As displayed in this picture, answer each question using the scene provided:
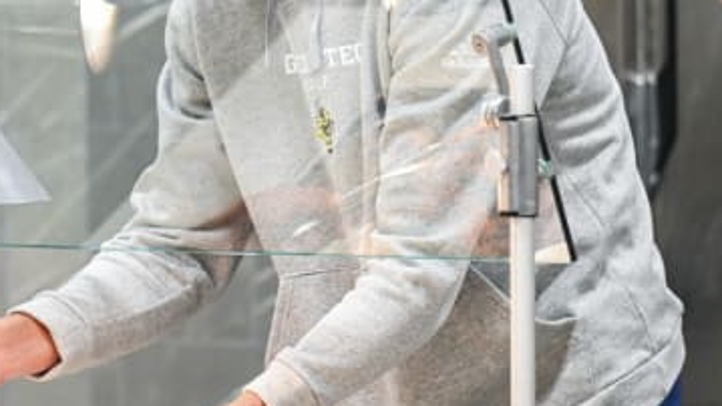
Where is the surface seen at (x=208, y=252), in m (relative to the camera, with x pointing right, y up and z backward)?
(-0.16, -0.05, -5.60)

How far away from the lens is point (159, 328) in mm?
6517

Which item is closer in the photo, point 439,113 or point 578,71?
point 439,113

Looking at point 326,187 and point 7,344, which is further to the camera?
point 7,344

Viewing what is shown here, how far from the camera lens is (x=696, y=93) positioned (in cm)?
1055

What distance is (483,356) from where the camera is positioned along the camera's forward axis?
6107 mm

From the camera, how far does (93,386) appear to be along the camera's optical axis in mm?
10518

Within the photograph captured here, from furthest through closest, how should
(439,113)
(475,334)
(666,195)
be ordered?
(666,195)
(475,334)
(439,113)

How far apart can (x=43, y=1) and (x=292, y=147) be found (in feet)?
1.13

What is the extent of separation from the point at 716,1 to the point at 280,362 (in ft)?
16.3

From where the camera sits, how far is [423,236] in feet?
16.6

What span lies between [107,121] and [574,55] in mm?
845

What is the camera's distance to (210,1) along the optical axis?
527 cm

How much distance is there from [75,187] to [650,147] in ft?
16.2

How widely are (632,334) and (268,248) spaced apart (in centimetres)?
86

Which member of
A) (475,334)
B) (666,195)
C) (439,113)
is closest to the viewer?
(439,113)

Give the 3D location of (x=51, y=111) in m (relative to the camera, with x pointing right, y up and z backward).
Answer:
(-0.32, 0.09, -5.46)

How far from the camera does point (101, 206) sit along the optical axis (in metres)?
5.48

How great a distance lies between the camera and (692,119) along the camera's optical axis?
10.6 meters

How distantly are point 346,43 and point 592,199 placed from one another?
1.09 meters

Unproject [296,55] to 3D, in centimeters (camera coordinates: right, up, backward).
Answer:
(-6, 15, -526)

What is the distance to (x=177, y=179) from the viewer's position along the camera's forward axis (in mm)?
5696

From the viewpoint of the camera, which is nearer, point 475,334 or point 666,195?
point 475,334
